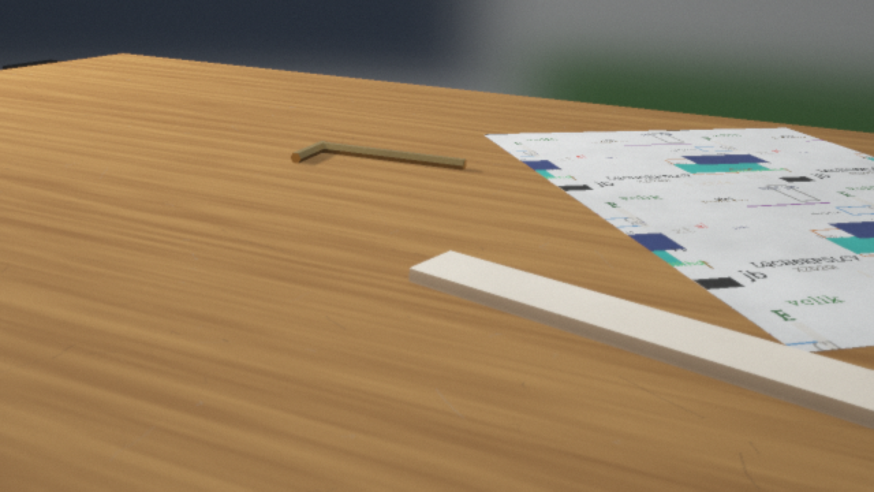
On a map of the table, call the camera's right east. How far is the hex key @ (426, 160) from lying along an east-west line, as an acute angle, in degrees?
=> 20°
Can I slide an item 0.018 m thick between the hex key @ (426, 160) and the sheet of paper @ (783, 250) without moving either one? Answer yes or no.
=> yes
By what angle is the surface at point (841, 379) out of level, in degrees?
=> 0°
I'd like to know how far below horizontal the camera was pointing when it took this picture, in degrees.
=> 19°
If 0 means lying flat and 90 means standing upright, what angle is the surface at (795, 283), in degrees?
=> 0°
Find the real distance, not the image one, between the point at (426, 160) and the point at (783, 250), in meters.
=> 0.180 m
